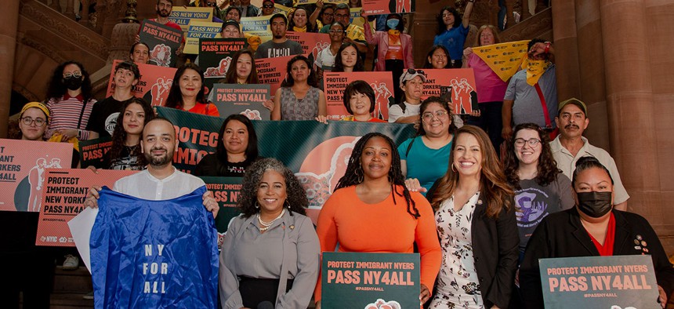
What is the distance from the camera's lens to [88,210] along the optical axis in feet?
14.3

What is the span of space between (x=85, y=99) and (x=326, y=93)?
125 inches

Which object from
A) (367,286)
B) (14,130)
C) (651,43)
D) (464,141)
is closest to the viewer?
(367,286)

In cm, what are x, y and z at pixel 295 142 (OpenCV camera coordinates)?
(-46, -14, 626)

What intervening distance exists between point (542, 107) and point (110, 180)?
5831 millimetres

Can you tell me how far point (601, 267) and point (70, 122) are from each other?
6.31 m

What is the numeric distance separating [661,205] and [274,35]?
6.43m

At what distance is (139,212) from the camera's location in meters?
4.34

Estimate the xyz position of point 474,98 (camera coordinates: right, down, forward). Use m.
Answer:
(1.92, -0.78, 7.75)

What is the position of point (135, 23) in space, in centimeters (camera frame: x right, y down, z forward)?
(-475, -310, 1310)

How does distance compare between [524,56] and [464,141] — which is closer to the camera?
[464,141]

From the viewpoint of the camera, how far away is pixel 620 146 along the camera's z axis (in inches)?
276

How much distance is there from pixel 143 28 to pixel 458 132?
7716 mm

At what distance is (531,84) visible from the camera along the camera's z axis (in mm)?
7980

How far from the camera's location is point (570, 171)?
5.73 m

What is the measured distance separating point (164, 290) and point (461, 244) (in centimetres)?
226

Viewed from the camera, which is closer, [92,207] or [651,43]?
[92,207]

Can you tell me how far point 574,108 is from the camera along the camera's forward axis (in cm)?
594

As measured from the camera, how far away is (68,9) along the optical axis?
46.6ft

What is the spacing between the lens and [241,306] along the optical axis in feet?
13.5

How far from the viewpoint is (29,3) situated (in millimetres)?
12883

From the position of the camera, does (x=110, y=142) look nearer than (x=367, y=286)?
No

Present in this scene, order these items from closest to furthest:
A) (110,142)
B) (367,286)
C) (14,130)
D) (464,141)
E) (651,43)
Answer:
(367,286)
(464,141)
(110,142)
(651,43)
(14,130)
